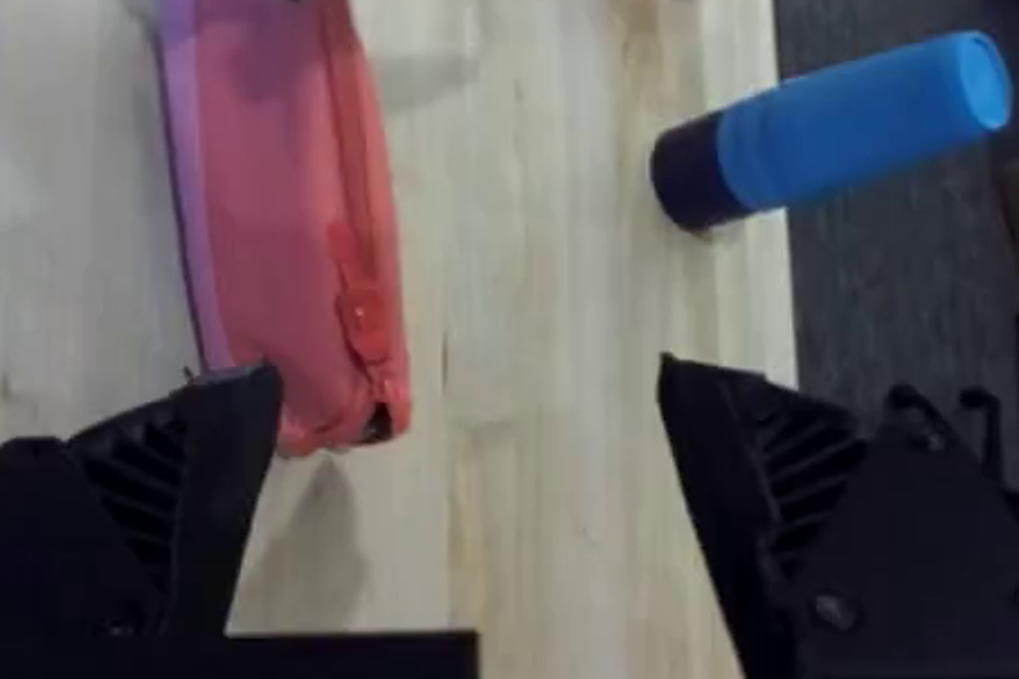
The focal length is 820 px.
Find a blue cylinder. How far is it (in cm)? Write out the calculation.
Position in the image: (840, 124)
Opposite edges: (811, 72), (849, 185)
Size in the image = sqrt((849 - 811)**2 + (185 - 72)**2) = 119 px
Real size ~ 6.9 cm
Distance from the camera = focal length * real size / size in the image = 820 * 6.9 / 119 = 47.5 cm
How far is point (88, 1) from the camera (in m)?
0.369
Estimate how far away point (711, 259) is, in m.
0.585
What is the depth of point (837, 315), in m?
2.187
